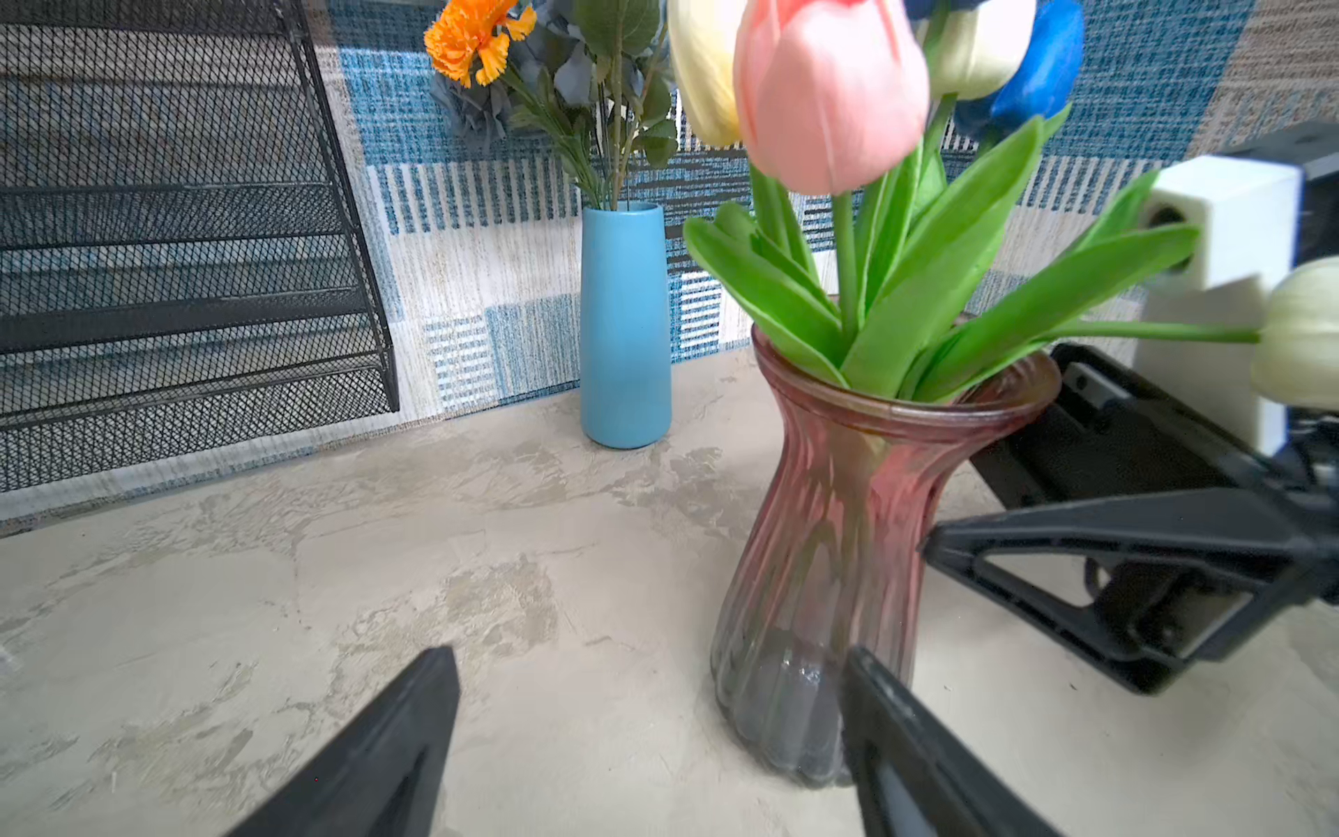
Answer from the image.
<question>Which piece, right or left, would the pink vase @ (825, 588) land in if the picture were sliced top to bottom at a point between the pink vase @ (825, 588) and the blue tulip @ (1039, 88)?
A: right
B: left</question>
<answer>B</answer>
<question>If the wrist camera were rolled a half turn about its viewing axis before the shot, which side of the stem @ (844, 222) would the blue vase @ (625, 280) appear on, right or left?
A: left
B: right</question>
<answer>B</answer>
<question>Reading the picture upward from its lower edge, which comes last, the blue tulip @ (1039, 88) or the pink vase @ (825, 588)?
A: the blue tulip
B: the pink vase</question>
<answer>A</answer>
<question>Scanning the photo bottom row first and moving up, which gets encountered later, the pink vase @ (825, 588) or the blue vase @ (625, 280)?
A: the blue vase
B: the pink vase</question>
<answer>A</answer>
<question>Suppose each object is pasted where the other one was. Is the blue vase @ (625, 280) now to the right or left of the stem @ (844, 222)?
A: left
B: right</question>
<answer>B</answer>
<question>Suppose a leash fixed at the camera lets a toy go as far as the stem @ (844, 222) at most. Could the toy get to the blue vase @ (625, 280)?
A: yes
B: no</question>
<answer>B</answer>
